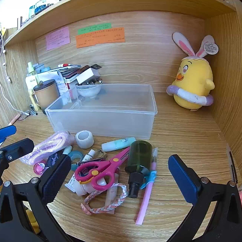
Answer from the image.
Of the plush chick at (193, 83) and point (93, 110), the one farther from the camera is the plush chick at (193, 83).
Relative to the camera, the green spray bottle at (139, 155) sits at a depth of 7.0 inches.
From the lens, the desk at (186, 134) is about 10.0 inches away.
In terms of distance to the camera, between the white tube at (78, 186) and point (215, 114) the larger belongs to point (215, 114).
